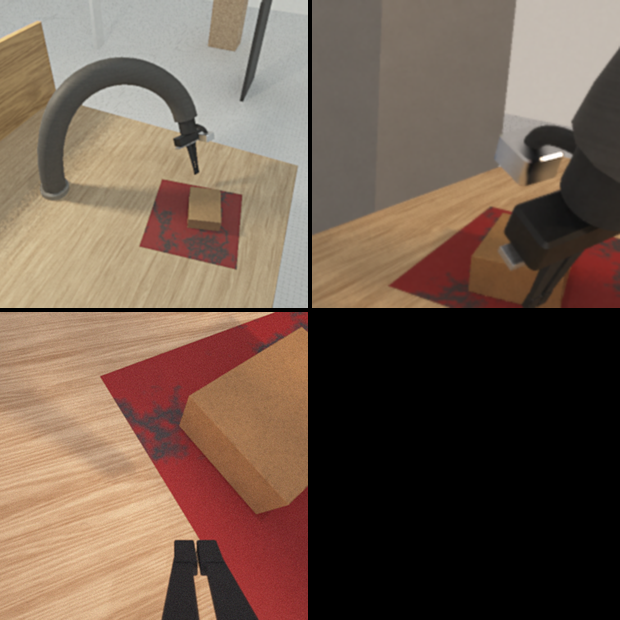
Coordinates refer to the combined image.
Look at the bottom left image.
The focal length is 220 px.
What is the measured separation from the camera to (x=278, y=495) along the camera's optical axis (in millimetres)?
127

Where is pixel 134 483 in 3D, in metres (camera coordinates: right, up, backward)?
(-0.014, -0.013, -0.164)

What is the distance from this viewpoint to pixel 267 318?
23.6 centimetres

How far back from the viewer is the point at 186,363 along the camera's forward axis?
0.676 feet

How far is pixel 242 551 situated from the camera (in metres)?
0.152

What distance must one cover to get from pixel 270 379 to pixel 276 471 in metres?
0.071

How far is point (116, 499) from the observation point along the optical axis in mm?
159

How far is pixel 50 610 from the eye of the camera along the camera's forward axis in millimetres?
135

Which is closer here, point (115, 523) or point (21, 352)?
point (115, 523)

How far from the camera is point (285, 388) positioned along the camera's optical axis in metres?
0.153

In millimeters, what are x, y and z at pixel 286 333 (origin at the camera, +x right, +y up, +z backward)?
(142, 142, -231)

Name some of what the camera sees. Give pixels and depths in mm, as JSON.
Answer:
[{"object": "box", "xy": [279, 419], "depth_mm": 144}]

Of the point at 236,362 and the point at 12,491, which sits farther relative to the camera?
the point at 236,362

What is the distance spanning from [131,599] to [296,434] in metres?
0.149

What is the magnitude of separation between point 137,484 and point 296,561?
125mm

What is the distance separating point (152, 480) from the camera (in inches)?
6.53

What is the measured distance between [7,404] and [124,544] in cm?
13.9
